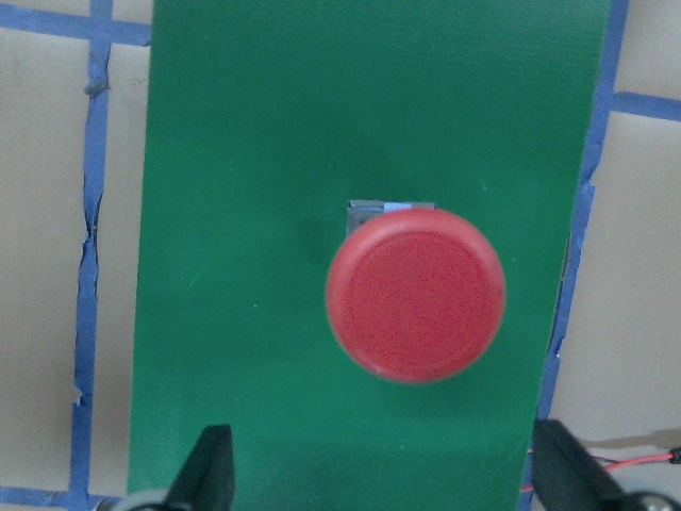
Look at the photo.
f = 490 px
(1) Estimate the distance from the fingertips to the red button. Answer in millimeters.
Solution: 66 mm
